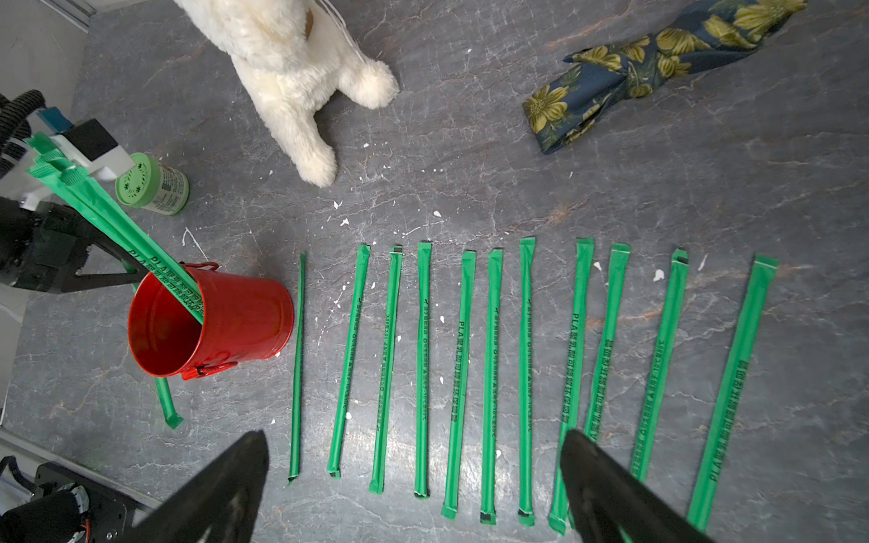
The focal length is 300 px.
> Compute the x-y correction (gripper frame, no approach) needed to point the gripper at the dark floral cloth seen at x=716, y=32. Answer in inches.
right: 9 inches; up: 5 inches
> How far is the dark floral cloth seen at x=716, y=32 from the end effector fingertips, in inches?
14 inches
